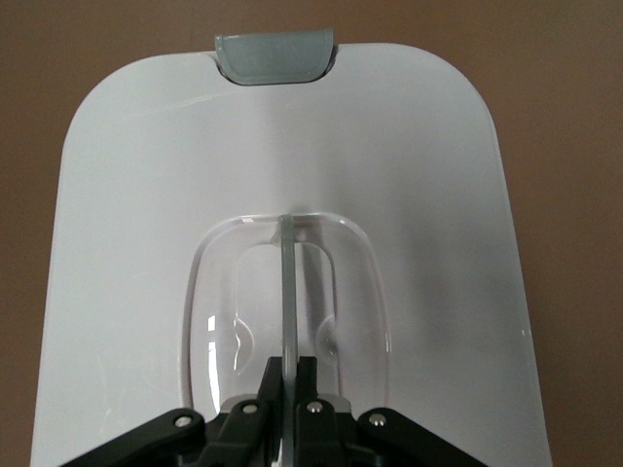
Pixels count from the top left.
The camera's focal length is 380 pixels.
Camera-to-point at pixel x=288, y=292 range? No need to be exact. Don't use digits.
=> Eighteen centimetres.
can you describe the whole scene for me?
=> a pale, whitish plastic lid with rounded corners sits on a plain brown surface, with a grey tab at its far edge. in the middle there's a clear, rounded recessed area with a thin greyish strip running over it. black gripper parts with screws reach in from the bottom of the view.
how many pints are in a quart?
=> there are 2 pints in a quart.
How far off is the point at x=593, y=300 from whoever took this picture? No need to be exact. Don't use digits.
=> Twenty-nine centimetres.
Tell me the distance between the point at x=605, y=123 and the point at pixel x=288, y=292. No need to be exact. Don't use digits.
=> Thirty-two centimetres.
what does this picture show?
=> it shows a black gripper over a whitish plastic lid with a grey tab, against a brown background.
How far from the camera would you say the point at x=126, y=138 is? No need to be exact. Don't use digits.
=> Twenty-six centimetres.
